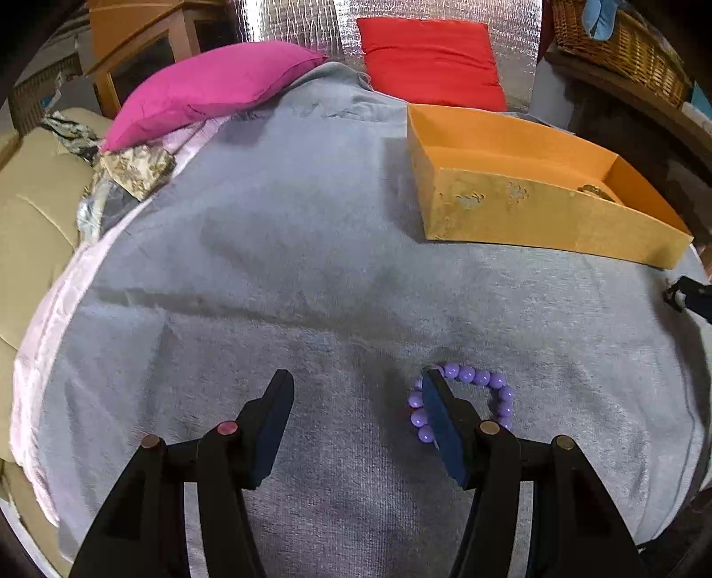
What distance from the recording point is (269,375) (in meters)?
0.149

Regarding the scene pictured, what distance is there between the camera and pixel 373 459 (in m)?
0.120

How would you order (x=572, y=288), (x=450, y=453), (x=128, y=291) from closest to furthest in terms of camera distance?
(x=450, y=453) → (x=572, y=288) → (x=128, y=291)

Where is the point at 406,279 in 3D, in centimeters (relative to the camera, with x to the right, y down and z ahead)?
(3.4, -1.7, 18.4)

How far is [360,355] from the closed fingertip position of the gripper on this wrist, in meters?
0.024

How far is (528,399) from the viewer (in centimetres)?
12.7

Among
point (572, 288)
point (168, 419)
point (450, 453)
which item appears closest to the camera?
point (450, 453)

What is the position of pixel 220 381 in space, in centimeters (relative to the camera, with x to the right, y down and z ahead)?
(-8.3, 4.7, 14.8)

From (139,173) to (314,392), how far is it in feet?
1.720

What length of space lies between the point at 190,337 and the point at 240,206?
15.3 cm

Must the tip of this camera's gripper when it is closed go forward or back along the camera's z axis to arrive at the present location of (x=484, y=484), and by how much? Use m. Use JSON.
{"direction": "back", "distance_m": 0.078}

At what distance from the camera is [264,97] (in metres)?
0.290

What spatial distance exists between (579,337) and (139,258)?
1.340ft

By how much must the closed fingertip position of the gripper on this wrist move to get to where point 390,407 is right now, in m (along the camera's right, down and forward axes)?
(0.019, 0.019, 0.004)

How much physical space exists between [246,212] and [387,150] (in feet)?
0.637

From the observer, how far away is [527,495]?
96 millimetres

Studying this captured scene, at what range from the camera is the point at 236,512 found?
44 millimetres

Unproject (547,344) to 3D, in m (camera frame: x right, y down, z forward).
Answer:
(0.124, 0.025, 0.144)

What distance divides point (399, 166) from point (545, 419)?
0.932 ft

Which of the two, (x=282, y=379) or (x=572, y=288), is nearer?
(x=282, y=379)

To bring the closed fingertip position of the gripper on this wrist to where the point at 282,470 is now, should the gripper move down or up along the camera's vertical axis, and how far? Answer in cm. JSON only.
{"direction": "down", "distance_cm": 5.1}

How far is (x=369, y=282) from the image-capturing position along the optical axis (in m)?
0.185

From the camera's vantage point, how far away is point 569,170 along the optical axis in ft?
0.919

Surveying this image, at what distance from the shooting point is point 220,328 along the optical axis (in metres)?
0.169

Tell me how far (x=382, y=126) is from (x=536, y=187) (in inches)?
12.36

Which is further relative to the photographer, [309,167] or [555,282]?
[309,167]
